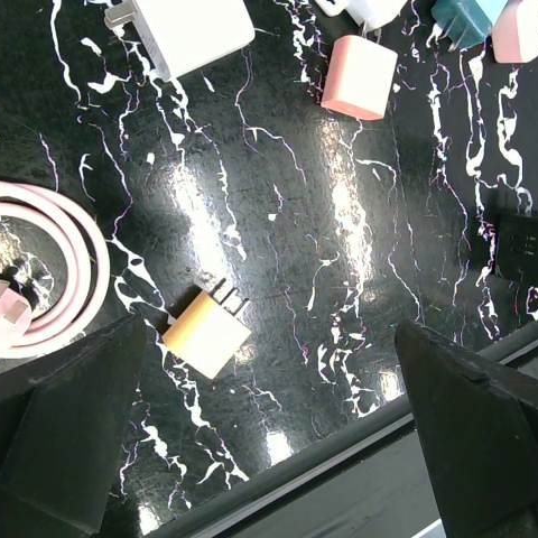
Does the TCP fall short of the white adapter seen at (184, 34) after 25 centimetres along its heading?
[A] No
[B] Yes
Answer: [A]
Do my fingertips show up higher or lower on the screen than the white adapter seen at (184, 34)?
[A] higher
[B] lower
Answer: [B]
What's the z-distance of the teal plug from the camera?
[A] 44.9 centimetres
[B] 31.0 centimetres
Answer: [B]
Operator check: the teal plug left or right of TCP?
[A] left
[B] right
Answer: [B]
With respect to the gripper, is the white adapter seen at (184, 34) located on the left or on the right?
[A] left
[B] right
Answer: [A]
